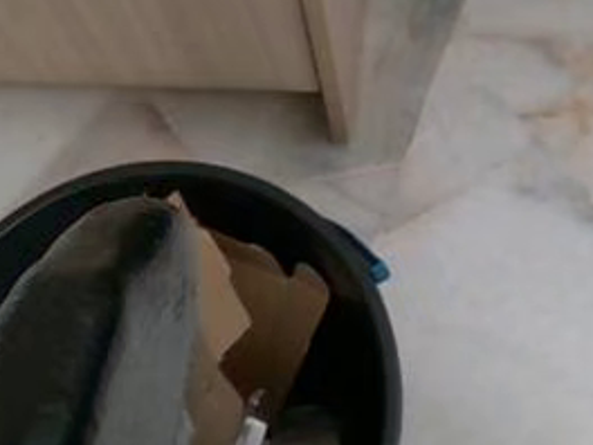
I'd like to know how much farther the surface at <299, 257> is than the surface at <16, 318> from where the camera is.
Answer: The surface at <299, 257> is farther by 51.0 cm.
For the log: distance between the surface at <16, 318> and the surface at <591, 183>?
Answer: They're about 80.4 cm apart.
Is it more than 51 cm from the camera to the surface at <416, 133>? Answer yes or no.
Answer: Yes
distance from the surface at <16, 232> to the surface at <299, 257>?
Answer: approx 17.3 cm
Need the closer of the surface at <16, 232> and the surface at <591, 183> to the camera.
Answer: The surface at <16, 232>, by the look of it.
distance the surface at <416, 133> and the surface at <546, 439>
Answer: About 30.1 cm apart.
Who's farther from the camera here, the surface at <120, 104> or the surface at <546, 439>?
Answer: The surface at <120, 104> is the farther one.
